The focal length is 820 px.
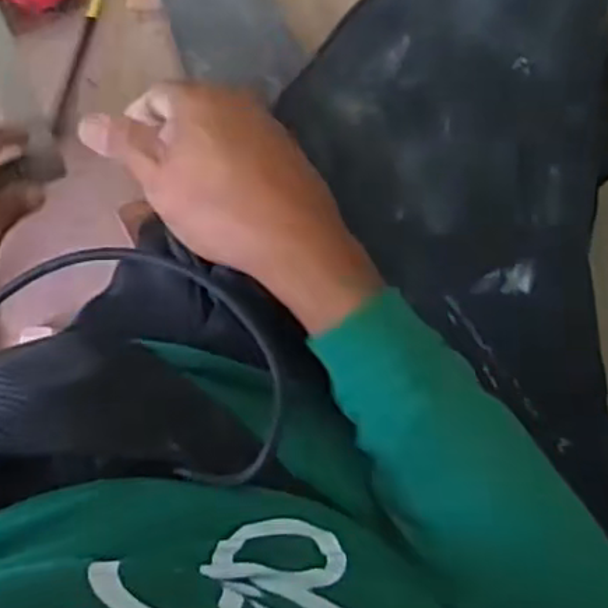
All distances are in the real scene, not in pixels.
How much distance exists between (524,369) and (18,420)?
296 mm

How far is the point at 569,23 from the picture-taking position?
1.613ft

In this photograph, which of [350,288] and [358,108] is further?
[358,108]

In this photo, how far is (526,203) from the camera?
0.493m

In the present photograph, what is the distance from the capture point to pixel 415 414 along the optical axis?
37.7 centimetres

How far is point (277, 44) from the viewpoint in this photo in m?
0.593

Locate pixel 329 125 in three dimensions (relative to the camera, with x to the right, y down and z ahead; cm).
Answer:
(1.5, -10.8, 48.6)

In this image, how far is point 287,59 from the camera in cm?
59.5

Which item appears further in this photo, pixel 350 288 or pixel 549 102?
pixel 549 102

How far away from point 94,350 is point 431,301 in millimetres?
199

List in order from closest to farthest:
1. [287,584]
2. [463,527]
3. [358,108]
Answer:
1. [287,584]
2. [463,527]
3. [358,108]

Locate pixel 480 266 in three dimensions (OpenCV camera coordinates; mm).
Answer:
(106, -24, 491)

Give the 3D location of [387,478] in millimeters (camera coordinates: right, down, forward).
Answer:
(39, 79, 394)

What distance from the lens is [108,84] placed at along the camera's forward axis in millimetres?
606

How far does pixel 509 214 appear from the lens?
0.491m

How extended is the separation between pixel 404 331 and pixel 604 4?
285 millimetres

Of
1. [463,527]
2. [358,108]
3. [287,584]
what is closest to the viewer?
[287,584]

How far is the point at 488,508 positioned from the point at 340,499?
0.075 meters

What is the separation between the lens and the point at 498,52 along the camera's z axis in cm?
48.2

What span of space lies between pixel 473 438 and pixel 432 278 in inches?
5.01

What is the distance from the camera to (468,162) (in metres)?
0.485

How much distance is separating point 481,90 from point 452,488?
23.8 centimetres

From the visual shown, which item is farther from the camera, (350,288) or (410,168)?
(410,168)
